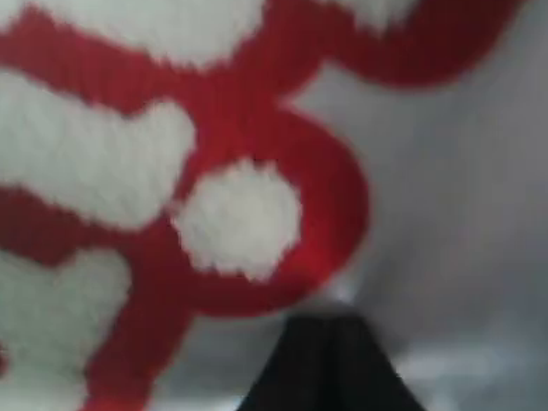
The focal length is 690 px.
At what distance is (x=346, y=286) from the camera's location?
112 millimetres

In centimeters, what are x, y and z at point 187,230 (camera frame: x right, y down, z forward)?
(-1.3, 0.4, 10.8)

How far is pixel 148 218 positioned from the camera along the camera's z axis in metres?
0.108

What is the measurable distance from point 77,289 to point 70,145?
0.083 feet

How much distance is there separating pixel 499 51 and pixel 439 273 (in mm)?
37

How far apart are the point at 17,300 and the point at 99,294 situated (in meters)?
0.013

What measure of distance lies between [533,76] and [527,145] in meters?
0.010

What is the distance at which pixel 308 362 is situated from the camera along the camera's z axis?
0.099 m

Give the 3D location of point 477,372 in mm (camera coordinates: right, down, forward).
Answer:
(35, 29, 119)

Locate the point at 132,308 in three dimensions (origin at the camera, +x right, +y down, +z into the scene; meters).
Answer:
(-0.023, 0.017, 0.116)

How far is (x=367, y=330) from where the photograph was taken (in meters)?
0.111

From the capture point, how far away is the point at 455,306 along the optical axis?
0.113 meters

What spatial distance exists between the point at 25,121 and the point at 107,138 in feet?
0.037

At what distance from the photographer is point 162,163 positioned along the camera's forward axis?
0.338ft

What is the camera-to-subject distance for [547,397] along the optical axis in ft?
0.395

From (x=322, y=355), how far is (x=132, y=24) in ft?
0.175

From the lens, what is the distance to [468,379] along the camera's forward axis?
0.120 meters

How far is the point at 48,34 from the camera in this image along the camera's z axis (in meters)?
0.095
